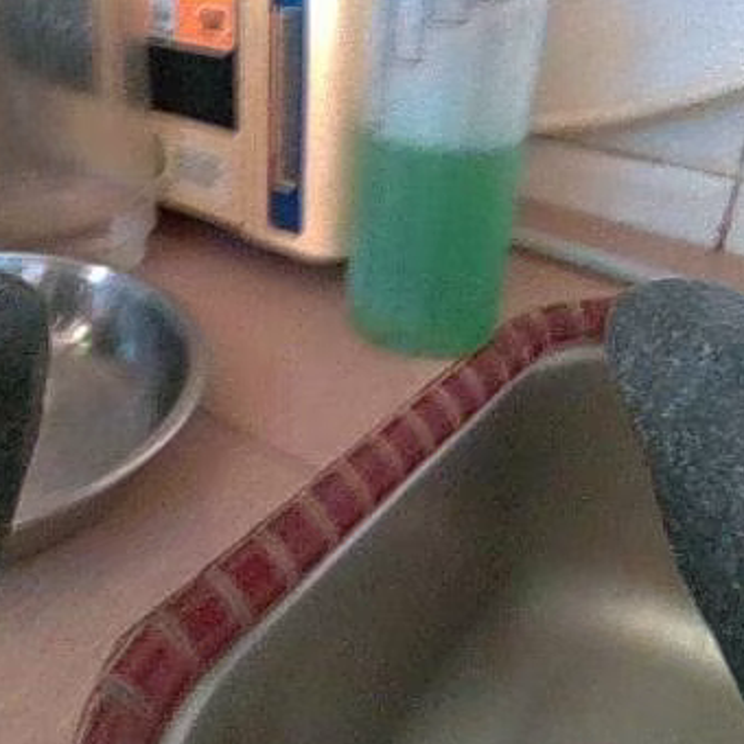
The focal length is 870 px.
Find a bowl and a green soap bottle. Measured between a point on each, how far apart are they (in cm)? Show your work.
Bowl: at (95, 384), depth ≈ 29.6 cm
Green soap bottle: at (443, 121), depth ≈ 28.1 cm
Difference in the image plane ≈ 14.5 cm
Depth difference = 29.6 − 28.1 = 1.5 cm
Distance = √(difference in the image plane² + depth difference²) = √(14.5² + 1.5²) = 14.6 cm
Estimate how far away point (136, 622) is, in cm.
20.5
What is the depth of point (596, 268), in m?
0.39
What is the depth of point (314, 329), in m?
0.34
